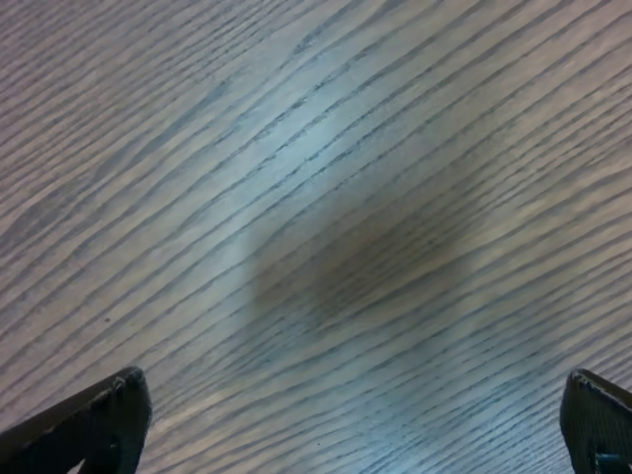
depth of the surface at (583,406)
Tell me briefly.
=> The depth of the surface at (583,406) is 0.082 m.
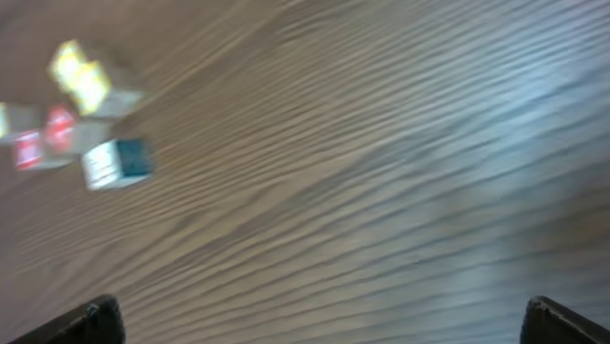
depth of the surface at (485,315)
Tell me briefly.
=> The depth of the surface at (485,315) is 0.205 m.
